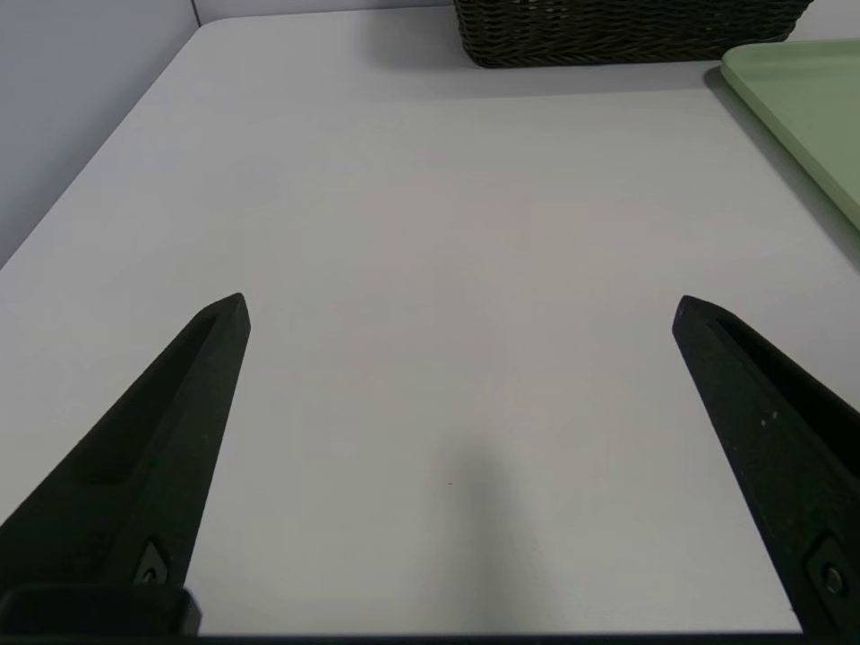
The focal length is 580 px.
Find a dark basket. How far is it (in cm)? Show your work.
Position in the image: (518, 32)
Edge pixels: (460, 33), (788, 33)
Apparent size = 788 - 460 = 328 px
Actual size: about 23.4 cm
Distance = focal length * actual size / apparent size = 580 * 23.4 / 328 = 41.4 cm
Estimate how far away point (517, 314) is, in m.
0.253
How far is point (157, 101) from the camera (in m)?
0.438
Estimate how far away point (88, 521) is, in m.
0.068
